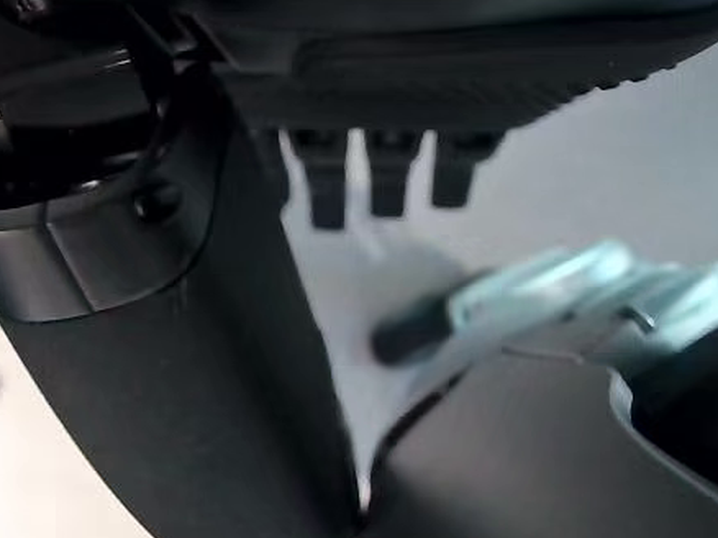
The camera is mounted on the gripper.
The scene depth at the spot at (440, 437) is 15 centimetres.
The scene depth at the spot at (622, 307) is 18 centimetres.
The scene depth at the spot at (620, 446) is 8 centimetres.
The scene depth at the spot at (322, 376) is 9 centimetres.
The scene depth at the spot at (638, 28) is 6 centimetres.
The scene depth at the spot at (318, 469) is 9 centimetres.
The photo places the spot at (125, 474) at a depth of 8 centimetres.
